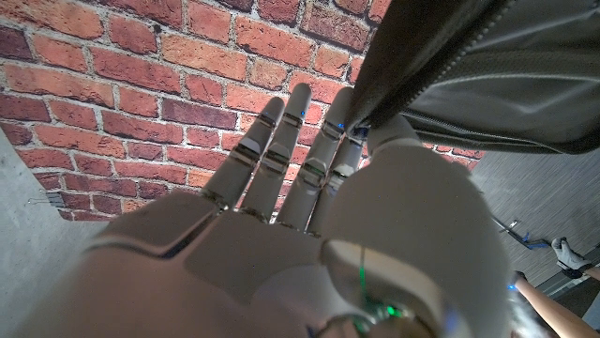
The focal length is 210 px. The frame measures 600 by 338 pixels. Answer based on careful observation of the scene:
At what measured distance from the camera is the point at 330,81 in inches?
22.70

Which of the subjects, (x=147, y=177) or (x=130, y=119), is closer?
(x=130, y=119)

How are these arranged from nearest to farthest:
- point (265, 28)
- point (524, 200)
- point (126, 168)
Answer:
point (265, 28), point (126, 168), point (524, 200)

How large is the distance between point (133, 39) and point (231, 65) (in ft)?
0.67

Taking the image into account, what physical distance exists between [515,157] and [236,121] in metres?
2.05

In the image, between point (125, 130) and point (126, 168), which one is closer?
point (125, 130)

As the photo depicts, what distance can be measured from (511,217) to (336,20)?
2.02m

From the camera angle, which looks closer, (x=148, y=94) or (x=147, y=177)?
(x=148, y=94)

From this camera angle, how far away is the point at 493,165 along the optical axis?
170.9 cm

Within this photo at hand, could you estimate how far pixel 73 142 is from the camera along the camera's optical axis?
55.3 cm

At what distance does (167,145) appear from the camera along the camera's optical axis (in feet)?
1.97

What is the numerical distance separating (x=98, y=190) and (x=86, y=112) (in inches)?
9.49

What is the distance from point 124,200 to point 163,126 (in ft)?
0.99

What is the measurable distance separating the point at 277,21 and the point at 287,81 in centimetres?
12.3

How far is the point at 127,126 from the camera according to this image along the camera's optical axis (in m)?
0.55

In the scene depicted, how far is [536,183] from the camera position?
148.9cm

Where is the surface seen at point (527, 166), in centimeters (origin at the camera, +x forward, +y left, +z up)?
(152.7, -163.8, 6.5)

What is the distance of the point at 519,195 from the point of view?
1.58 metres

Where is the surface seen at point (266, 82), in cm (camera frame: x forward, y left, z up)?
(54.6, 9.8, 22.8)

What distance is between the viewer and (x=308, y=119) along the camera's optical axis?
64.0 centimetres

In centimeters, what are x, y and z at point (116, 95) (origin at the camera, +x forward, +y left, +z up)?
(50.7, 45.7, 18.2)

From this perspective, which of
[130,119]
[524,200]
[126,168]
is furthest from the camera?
[524,200]

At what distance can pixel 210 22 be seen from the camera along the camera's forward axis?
460mm
